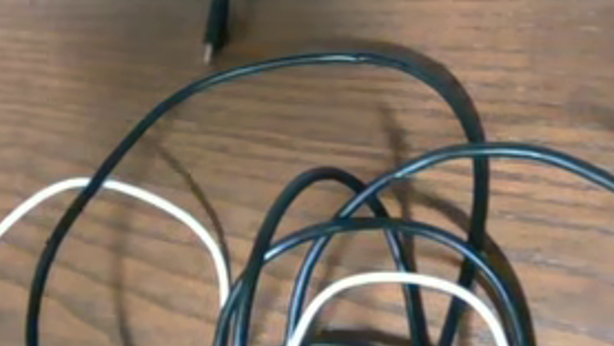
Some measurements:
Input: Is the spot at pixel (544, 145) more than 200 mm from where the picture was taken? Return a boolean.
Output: true
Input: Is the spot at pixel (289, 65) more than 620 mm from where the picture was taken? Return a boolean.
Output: false
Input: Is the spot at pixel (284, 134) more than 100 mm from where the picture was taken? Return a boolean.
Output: true
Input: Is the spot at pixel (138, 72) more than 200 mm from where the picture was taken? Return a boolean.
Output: true
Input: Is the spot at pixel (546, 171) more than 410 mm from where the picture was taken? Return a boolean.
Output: false
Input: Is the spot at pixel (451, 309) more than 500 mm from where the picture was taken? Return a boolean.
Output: false
